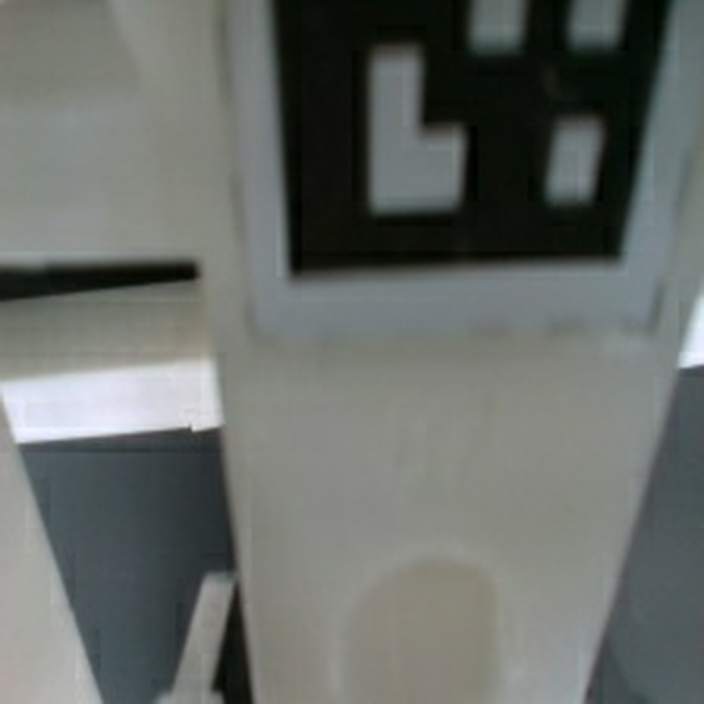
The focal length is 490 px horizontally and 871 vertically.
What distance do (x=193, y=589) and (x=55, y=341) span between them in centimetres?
13.1

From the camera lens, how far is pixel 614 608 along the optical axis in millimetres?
306

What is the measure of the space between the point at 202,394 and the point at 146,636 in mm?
171

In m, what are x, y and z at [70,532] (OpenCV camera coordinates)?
(-0.157, 0.058, 0.273)

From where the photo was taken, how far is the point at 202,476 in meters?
0.26

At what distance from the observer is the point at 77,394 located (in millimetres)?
198

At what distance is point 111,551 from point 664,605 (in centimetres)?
33.1

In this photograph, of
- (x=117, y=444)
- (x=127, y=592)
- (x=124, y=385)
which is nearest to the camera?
(x=124, y=385)

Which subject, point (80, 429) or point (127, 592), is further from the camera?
point (127, 592)

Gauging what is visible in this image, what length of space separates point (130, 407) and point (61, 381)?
26 millimetres

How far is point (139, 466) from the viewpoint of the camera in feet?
0.85

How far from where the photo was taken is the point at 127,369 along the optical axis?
193mm

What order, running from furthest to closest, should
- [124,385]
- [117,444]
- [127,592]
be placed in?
[127,592] → [117,444] → [124,385]

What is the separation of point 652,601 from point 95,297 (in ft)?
1.05

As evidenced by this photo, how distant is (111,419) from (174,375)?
32mm

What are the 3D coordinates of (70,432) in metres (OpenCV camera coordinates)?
(-0.118, 0.020, 0.205)

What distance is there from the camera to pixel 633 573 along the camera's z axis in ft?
0.96

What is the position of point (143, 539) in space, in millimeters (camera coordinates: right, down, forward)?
(-121, 61, 282)

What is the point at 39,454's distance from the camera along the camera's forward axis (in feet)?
0.75

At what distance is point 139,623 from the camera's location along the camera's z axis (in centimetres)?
31.4

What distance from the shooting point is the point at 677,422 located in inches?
9.62

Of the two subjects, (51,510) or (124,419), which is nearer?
(124,419)

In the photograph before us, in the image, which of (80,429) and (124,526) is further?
(124,526)
